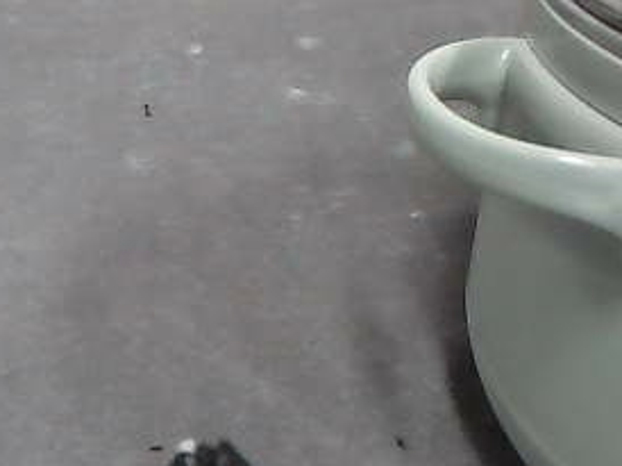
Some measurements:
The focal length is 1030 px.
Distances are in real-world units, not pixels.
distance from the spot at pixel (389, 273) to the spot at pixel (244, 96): 17.4 centimetres
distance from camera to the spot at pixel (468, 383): 33.5 centimetres
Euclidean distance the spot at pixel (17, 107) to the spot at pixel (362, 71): 18.2 centimetres
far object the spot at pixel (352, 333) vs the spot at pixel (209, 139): The spot at pixel (209, 139)
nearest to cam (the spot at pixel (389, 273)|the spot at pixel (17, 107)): The spot at pixel (389, 273)
